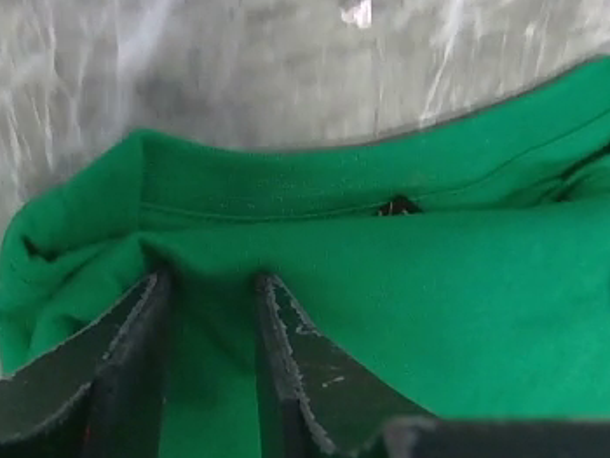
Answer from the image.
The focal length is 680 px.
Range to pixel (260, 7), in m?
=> 0.144 m
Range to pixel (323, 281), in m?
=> 0.163 m
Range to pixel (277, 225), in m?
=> 0.153 m
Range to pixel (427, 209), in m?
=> 0.177 m
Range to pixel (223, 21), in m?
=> 0.142 m
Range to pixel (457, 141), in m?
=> 0.175 m
